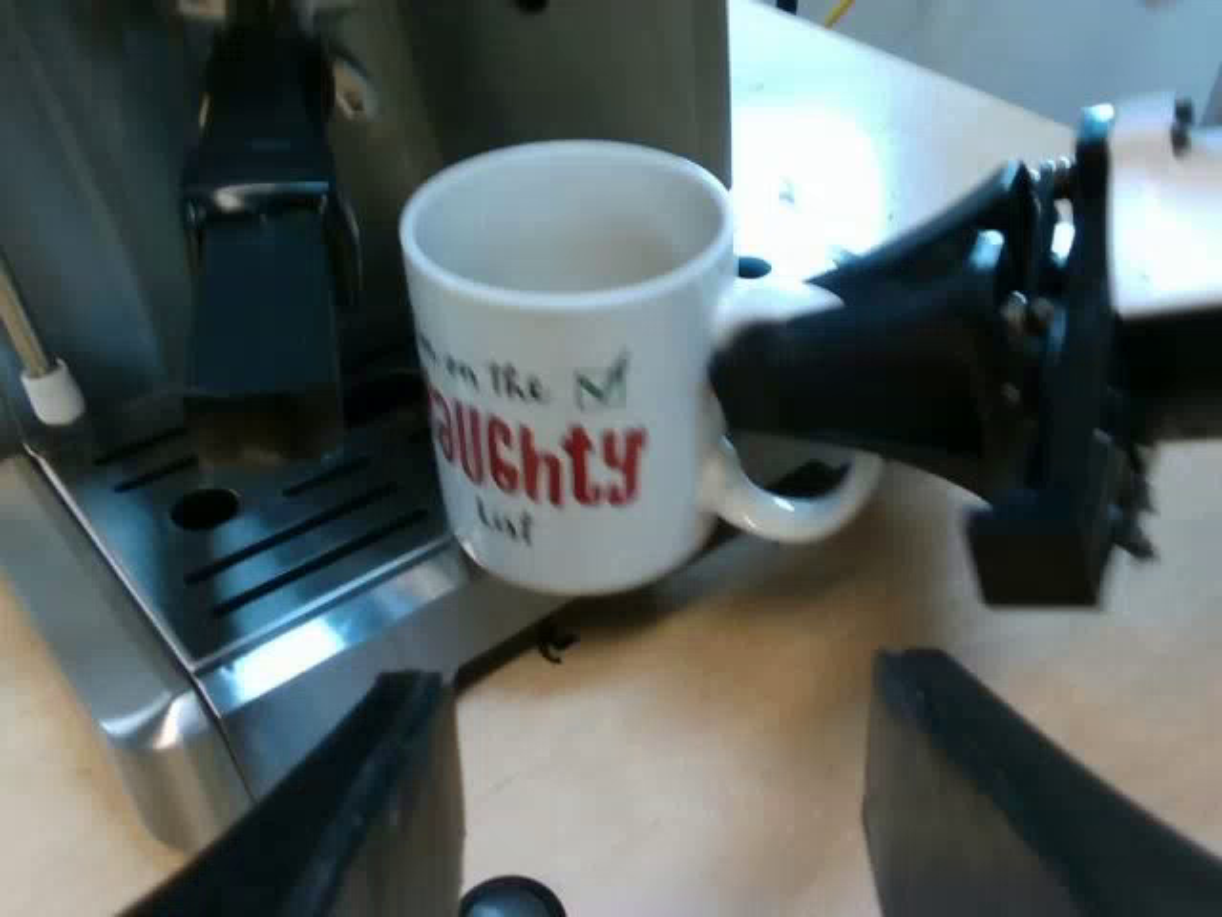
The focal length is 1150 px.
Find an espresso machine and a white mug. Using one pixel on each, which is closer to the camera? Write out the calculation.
Espresso machine: at (226, 545), depth ≈ 32.3 cm
White mug: at (596, 495), depth ≈ 28.6 cm
Comparison: 28.6 < 32.3
Closer to the camera: white mug
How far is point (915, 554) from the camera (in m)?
0.411
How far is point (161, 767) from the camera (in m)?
0.284
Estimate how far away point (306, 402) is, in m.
0.159
